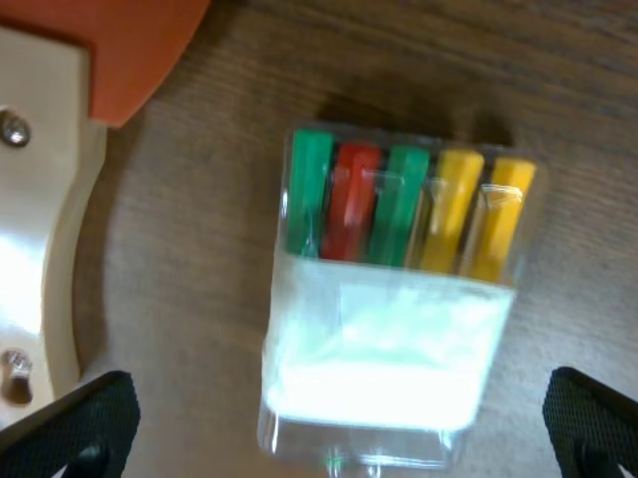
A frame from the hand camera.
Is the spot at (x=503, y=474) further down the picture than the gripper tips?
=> yes
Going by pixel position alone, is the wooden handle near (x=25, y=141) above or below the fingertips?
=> above
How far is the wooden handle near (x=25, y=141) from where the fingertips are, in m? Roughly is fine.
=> 0.10
